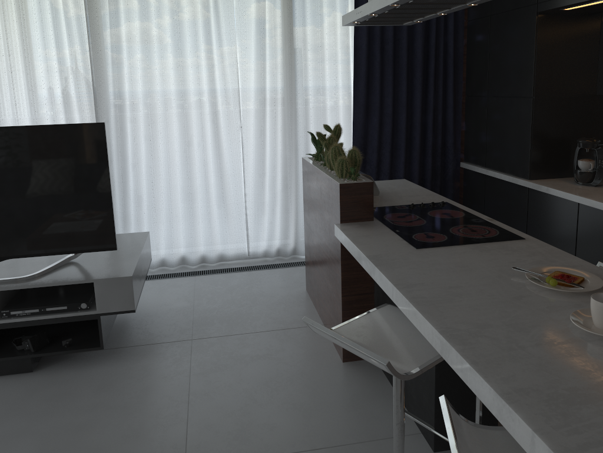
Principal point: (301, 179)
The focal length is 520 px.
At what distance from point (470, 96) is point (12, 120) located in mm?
3615

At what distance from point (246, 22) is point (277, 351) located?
98.0 inches

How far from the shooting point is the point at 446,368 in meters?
2.01

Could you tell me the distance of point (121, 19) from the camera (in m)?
3.93

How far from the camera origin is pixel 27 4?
3803 mm

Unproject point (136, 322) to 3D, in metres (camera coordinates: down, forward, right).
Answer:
(0.91, 3.31, -1.05)

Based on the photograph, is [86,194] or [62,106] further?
[62,106]

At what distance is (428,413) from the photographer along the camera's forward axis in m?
2.10

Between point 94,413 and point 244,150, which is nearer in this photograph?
point 94,413

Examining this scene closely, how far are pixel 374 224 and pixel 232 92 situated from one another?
203cm

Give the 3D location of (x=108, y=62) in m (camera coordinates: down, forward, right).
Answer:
(-0.90, 3.98, -1.47)

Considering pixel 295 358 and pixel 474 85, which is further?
pixel 474 85

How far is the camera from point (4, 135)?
267cm

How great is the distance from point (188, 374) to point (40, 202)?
3.92 ft

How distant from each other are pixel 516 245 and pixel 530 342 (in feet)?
2.86

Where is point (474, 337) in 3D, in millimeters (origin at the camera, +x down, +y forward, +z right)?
(428, 1418, 473)

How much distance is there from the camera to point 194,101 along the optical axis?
4130mm

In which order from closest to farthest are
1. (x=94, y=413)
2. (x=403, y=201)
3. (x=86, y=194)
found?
(x=94, y=413) < (x=86, y=194) < (x=403, y=201)

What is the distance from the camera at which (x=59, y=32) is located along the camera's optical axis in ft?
12.6

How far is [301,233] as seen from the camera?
4.44m

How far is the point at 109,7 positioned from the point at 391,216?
103 inches

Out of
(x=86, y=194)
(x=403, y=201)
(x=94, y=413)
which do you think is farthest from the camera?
(x=403, y=201)

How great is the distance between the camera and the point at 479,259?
2026 mm
